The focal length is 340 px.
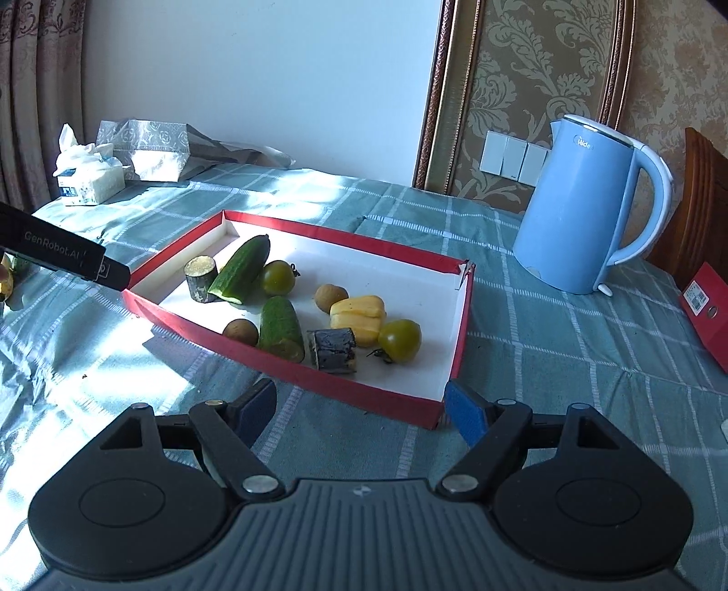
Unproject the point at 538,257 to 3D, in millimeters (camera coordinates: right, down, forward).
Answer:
(243, -63, 422)

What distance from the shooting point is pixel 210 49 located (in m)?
0.64

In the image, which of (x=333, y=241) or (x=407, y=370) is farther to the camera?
(x=333, y=241)

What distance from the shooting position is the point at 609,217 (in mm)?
345

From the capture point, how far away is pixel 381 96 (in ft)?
2.06

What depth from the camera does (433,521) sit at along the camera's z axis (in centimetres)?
4.7

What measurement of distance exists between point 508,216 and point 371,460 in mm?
528

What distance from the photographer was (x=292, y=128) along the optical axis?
719mm

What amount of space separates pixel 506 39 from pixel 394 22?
232 millimetres

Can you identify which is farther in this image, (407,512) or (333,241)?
(333,241)

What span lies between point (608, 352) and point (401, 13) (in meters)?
0.72

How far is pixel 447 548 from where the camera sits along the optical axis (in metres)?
0.04

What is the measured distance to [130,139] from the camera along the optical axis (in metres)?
0.53

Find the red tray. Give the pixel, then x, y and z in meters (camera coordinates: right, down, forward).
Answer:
(291, 371), at (-0.050, 0.049, 0.239)

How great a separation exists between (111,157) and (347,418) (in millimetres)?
659

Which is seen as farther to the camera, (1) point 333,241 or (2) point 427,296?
(1) point 333,241

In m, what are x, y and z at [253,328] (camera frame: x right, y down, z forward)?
(-0.086, 0.020, 0.263)

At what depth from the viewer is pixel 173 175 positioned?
543 millimetres

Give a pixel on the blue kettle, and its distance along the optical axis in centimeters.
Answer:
(580,205), 35.9 centimeters
